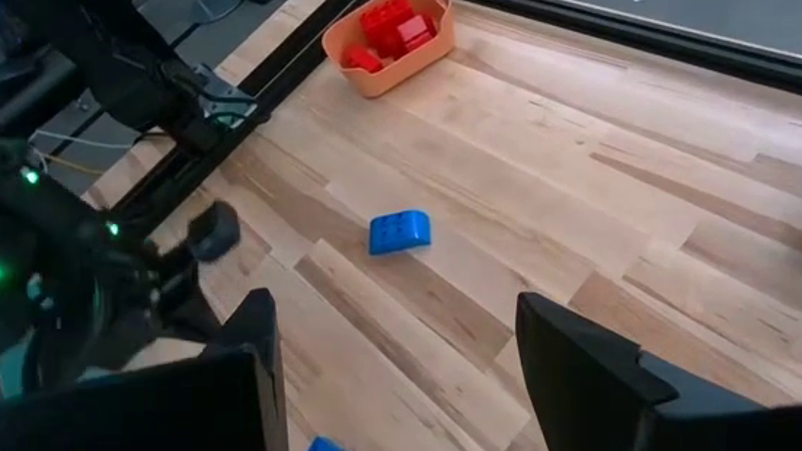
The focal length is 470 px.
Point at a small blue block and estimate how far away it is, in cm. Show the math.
Location: (398, 232)
Opposite edges: (370, 237), (429, 225)
Span in pixels = sqrt((429 - 370)^2 + (237 - 225)^2) = 60 px
True span: about 5.9 cm
Distance = focal length * true span / span in pixels = 470 * 5.9 / 60 = 46.2 cm
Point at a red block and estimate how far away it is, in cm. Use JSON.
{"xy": [360, 57], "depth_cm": 58.3}
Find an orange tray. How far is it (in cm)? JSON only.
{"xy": [431, 2], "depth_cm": 59.1}
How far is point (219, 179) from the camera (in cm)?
62.0
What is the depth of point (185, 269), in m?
0.357
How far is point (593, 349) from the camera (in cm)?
7.5
